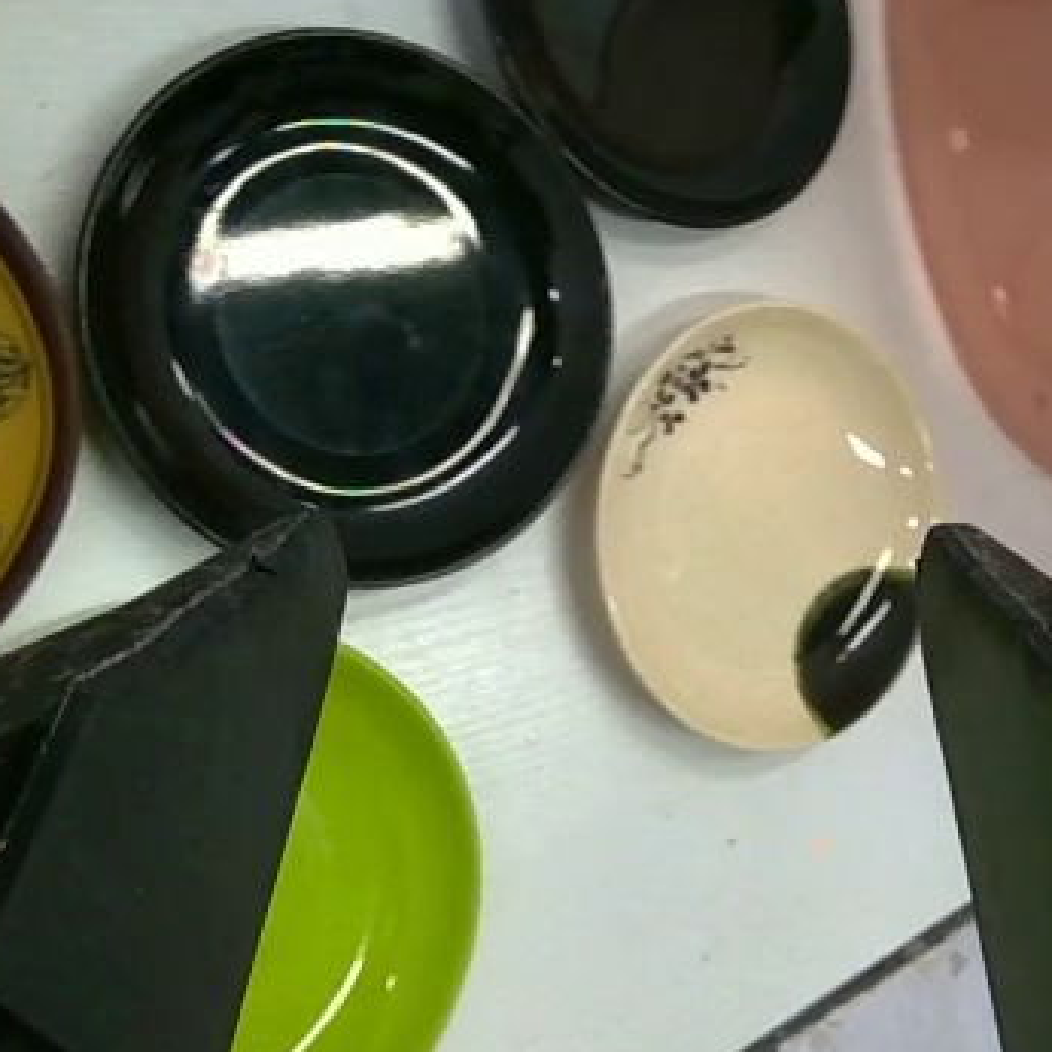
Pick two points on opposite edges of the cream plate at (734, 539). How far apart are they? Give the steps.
Real size ≈ 15.3 cm
Edge pixels: (731, 745), (791, 305)
Apparent size = sqrt((791 - 731)^2 + (745 - 305)^2) = 444 px
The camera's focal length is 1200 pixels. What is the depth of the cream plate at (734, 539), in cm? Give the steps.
Depth = focal length * real size / apparent size = 1200 * 15.3 / 444 = 41.4 cm
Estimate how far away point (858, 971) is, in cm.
43.4
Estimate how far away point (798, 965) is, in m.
0.418
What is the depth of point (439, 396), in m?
0.341
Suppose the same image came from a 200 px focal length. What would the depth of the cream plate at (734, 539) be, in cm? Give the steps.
Depth = focal length * real size / apparent size = 200 * 15.3 / 444 = 6.9 cm
